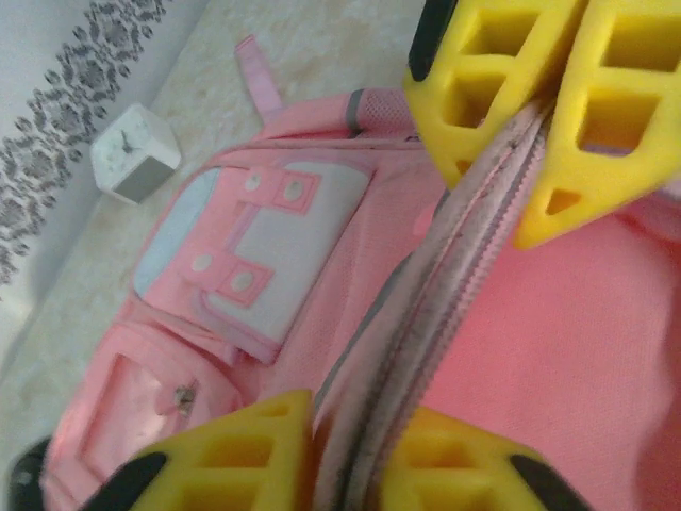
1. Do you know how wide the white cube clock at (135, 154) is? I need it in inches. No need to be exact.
Roughly 4 inches
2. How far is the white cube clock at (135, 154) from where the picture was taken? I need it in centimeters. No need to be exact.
Roughly 43 centimeters
